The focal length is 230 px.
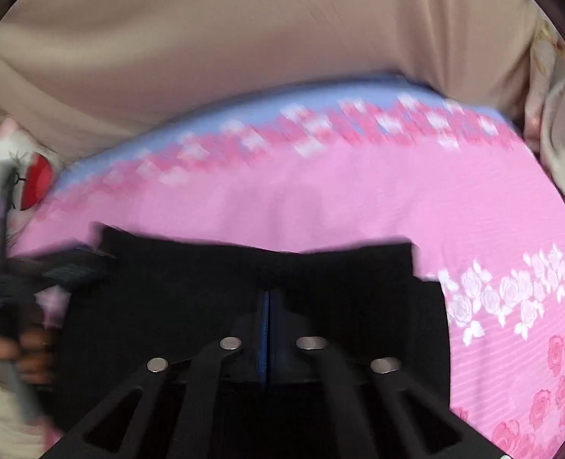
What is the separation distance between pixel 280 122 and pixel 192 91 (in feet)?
0.59

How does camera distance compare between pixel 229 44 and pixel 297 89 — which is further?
pixel 297 89

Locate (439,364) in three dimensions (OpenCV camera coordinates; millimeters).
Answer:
(96, 80, 100)

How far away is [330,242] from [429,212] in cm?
9.9

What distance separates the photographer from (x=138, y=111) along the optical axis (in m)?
0.35

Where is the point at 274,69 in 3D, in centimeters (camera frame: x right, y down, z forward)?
(-1.0, -25.4, 30.6)

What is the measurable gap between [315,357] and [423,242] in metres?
0.15

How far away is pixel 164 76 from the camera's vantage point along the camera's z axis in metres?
0.28

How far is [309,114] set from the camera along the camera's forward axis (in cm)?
31.2

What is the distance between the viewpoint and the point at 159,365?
0.208ft

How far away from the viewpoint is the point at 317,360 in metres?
0.07

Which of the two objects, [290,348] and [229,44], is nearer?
[290,348]

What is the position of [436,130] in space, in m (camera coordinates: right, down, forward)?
(0.206, -0.134, 0.242)

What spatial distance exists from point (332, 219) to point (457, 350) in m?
0.15

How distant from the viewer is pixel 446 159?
0.21 metres

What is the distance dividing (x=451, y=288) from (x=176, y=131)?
0.47 meters

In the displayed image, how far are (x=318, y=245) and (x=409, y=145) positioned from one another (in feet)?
0.57

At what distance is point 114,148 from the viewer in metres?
0.45

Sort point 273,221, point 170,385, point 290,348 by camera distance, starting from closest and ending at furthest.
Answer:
point 170,385 → point 290,348 → point 273,221

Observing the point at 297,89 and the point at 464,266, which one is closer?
the point at 464,266

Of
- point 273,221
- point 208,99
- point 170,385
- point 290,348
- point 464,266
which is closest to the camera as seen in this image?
point 170,385

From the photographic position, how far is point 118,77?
0.837ft

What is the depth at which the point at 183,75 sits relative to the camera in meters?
0.29
